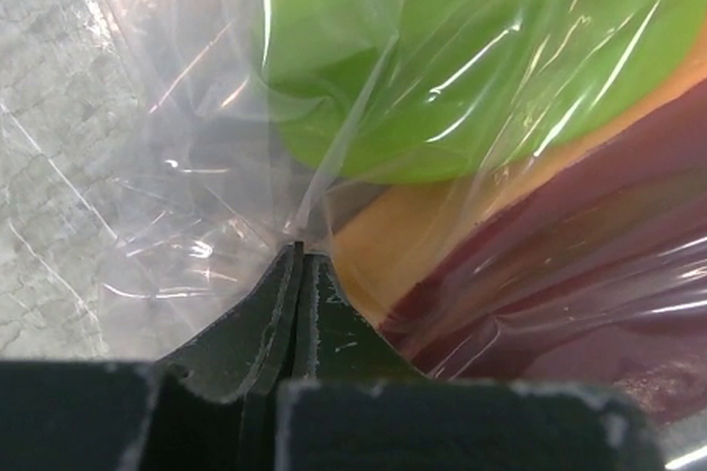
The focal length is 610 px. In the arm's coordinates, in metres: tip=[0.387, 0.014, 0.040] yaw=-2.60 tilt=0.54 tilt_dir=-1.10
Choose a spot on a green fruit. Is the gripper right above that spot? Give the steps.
Green fruit: pixel (464, 44)
Spot straight below the gripper: (307, 221)
Error right in the picture ≈ 0.039 m
Error up in the picture ≈ 0.050 m
Picture right, in the arm's axes = (cos(yaw), sin(yaw)) = (cos(-2.60), sin(-2.60)) = (-0.857, -0.516)
Picture up, in the arm's axes = (-sin(yaw), cos(yaw)) = (0.516, -0.857)
Move = error right × picture right + error up × picture up = 0.039 × (-0.857, -0.516) + 0.050 × (0.516, -0.857) = (-0.008, -0.063) m
Goal = tip + move = (0.387, 0.014) + (-0.008, -0.063) = (0.379, -0.049) m
Length of the move = √((-0.008)² + (-0.063)²) = 0.064 m
Lined up (within 0.02 m)? 0.064 ≥ 0.02, so no
